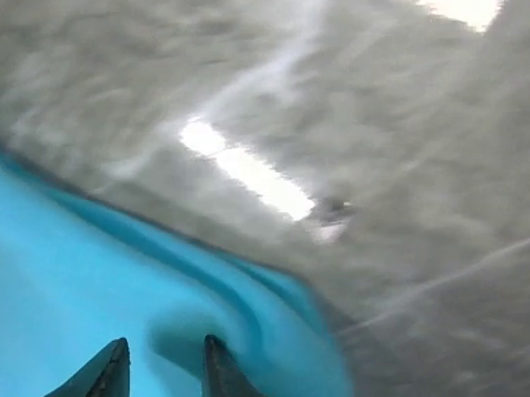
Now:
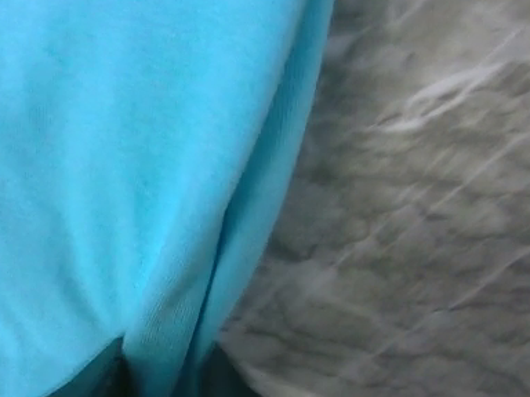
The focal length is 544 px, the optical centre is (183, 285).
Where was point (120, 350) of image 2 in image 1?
moved
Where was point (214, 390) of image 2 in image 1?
on the gripper
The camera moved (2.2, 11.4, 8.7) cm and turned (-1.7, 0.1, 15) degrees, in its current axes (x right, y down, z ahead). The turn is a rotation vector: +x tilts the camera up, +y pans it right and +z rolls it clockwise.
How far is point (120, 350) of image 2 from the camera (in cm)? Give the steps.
Same point in image 1: it moved, so can't triangulate
Depth by eye ≈ 13.8 cm
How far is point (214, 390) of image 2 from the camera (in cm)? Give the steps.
Same point in image 1: it moves with the camera, so can't triangulate
Depth by eye ≈ 11.1 cm
